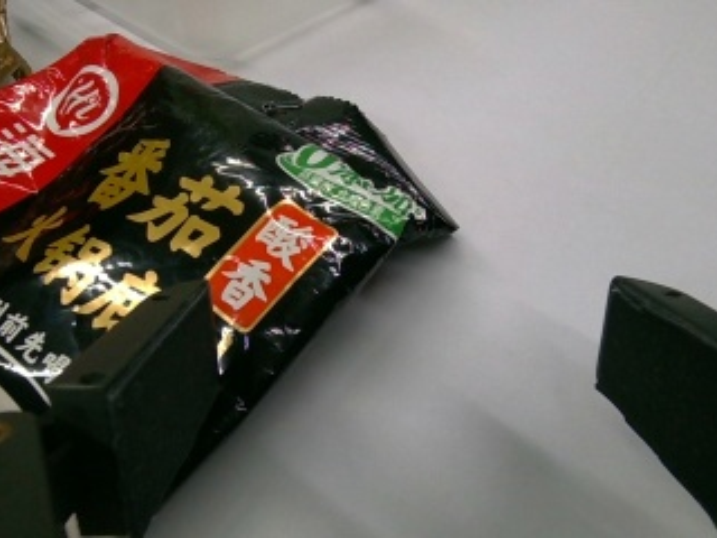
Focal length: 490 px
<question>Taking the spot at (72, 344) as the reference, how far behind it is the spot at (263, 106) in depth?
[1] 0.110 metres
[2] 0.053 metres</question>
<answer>2</answer>
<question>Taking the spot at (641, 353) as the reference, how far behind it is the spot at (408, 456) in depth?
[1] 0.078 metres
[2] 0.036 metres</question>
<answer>2</answer>
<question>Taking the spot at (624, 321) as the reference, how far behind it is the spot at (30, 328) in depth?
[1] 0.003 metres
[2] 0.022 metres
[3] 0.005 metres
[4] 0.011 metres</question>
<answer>2</answer>
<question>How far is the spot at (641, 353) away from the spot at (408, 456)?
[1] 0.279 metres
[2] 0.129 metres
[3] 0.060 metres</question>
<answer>3</answer>
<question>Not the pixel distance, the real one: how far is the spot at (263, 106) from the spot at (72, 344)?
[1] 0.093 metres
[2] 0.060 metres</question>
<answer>1</answer>
